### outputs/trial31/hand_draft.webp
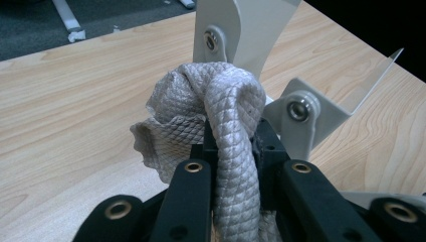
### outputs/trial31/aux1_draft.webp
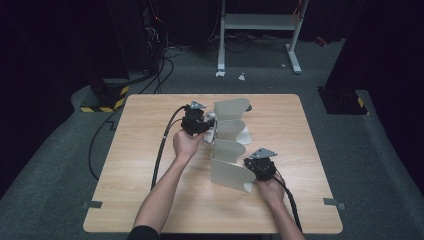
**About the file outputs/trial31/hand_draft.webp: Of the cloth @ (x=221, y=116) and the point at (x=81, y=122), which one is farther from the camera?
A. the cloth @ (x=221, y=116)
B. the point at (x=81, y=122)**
B

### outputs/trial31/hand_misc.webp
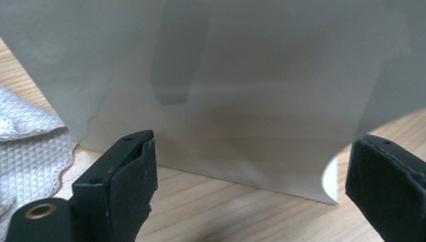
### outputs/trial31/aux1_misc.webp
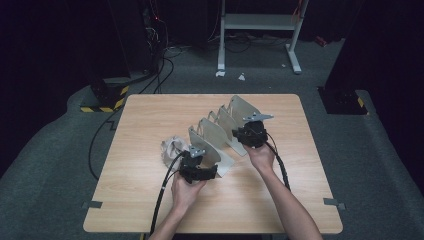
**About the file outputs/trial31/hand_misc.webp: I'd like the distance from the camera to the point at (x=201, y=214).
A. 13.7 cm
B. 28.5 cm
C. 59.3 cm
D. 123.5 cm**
A

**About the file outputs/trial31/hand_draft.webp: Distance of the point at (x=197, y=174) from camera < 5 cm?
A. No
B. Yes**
A

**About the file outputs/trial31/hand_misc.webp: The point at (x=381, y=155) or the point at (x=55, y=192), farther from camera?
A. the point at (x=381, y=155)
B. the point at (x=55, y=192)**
B

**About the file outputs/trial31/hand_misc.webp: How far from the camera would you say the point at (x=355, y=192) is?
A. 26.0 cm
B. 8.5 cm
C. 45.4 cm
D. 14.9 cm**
B

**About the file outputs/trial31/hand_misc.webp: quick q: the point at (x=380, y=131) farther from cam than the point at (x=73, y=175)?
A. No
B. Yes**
B

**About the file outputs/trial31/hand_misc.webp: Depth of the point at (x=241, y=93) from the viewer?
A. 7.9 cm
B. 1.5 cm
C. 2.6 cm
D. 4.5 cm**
A

